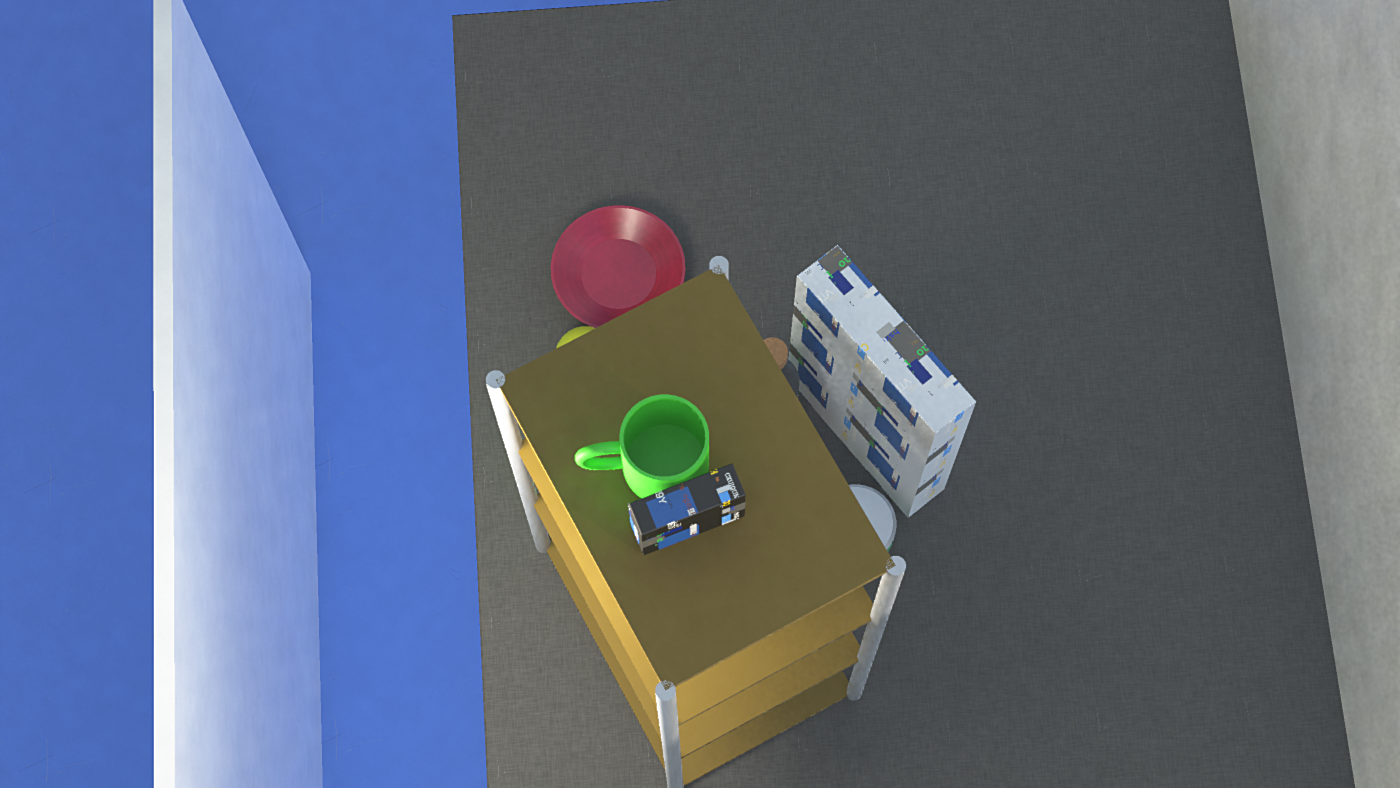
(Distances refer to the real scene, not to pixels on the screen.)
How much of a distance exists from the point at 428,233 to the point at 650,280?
0.96 meters

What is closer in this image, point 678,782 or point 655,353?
point 655,353

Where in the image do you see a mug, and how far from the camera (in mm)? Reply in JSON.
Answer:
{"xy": [655, 445], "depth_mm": 1858}

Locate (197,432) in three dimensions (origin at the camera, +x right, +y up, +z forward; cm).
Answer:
(-54.2, -4.2, 246.5)

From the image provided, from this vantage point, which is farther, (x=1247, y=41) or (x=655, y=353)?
(x=1247, y=41)

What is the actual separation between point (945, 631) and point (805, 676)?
0.861 feet

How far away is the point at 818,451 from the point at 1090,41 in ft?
3.05

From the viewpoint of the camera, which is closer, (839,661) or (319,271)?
(839,661)

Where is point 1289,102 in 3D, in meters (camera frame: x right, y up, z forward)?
(0.618, 0.306, 2.397)

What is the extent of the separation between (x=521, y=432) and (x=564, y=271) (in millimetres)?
185

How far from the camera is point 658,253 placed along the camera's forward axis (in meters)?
2.51

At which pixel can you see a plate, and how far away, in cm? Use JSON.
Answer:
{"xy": [614, 263], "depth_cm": 251.2}

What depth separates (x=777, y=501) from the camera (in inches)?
72.72

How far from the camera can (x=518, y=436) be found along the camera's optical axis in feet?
6.63

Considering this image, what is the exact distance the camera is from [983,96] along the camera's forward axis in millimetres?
2576

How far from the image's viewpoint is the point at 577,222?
2.51 metres

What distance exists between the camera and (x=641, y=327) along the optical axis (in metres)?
1.89

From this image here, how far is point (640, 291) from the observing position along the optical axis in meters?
2.50

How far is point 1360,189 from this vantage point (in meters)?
2.18
